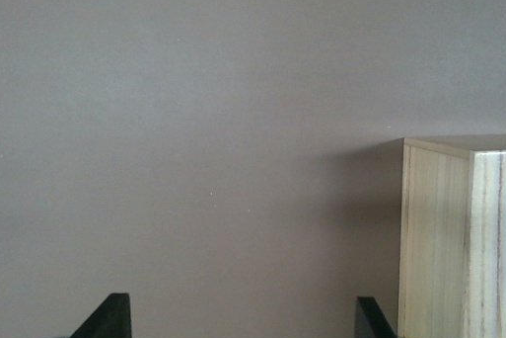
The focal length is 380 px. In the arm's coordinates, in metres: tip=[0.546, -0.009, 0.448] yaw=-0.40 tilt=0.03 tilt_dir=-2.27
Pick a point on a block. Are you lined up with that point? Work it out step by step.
Block: at (491, 234)
Where the gripper would land: (263, 180)
Gap right in the image ≈ 0.249 m
Gap up in the image ≈ -0.035 m
Image right, in the arm's axes = (cos(yaw), sin(yaw)) = (cos(-0.40), sin(-0.40)) = (0.921, -0.389)
Image up, in the arm's axes = (-sin(yaw), cos(yaw)) = (0.389, 0.921)
Move = gap right × image right + gap up × image up = 0.249 × (0.921, -0.389) + (-0.035) × (0.389, 0.921) = (0.216, -0.129) m
New position = tip + move = (0.546, -0.009) + (0.216, -0.129) = (0.762, -0.138) m
Length of the move = √(0.216² + (-0.129)²) = 0.252 m
Lined up (within 0.02 m)? 0.252 ≥ 0.02, so no
